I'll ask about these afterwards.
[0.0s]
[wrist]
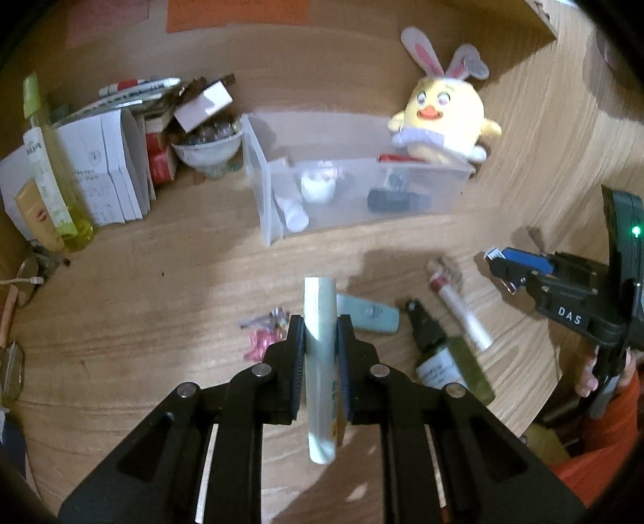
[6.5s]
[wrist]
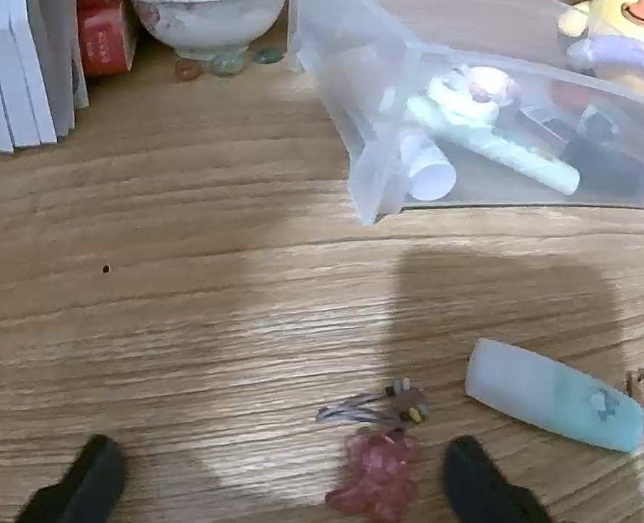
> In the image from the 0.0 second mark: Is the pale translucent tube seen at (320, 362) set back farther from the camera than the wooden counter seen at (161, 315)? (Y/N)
N.
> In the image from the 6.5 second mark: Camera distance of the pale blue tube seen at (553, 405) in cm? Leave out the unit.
12.2
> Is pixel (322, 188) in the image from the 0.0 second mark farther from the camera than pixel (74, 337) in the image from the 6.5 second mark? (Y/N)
Y.
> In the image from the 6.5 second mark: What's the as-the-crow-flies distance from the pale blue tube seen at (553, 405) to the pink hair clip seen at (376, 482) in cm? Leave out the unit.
6.1
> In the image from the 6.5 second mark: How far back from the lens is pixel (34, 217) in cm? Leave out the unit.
16.5
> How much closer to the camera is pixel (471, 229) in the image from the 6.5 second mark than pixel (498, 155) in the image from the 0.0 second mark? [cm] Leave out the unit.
15.2
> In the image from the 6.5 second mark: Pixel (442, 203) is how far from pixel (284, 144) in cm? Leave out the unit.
7.9
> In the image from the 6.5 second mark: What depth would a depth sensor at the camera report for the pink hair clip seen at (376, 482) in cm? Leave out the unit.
11.3
